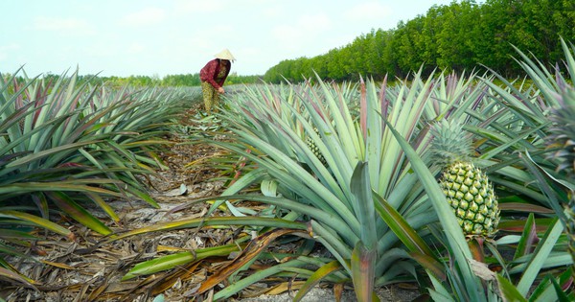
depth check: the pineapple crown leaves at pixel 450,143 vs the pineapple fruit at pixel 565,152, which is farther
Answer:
The pineapple crown leaves
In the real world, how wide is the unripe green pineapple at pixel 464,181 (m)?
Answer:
0.11 metres
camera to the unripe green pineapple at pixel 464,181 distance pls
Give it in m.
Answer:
1.28 metres
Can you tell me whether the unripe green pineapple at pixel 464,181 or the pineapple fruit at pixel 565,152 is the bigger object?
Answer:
The unripe green pineapple
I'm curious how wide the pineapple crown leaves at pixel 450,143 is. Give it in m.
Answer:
0.10 metres
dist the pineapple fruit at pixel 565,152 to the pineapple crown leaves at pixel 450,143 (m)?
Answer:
0.50 metres
